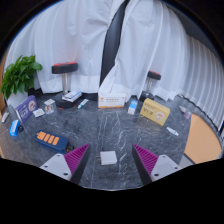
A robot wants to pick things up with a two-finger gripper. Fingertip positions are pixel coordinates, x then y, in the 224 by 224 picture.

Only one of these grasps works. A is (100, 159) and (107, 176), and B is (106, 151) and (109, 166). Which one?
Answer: B

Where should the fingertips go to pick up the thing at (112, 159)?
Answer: [[105, 151], [111, 167]]

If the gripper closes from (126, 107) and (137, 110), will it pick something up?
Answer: Yes

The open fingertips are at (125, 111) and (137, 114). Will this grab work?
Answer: No

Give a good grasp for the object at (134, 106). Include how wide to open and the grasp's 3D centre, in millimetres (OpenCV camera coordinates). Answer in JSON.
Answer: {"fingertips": [[127, 107], [136, 108]], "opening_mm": 66, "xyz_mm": [134, -22, 573]}

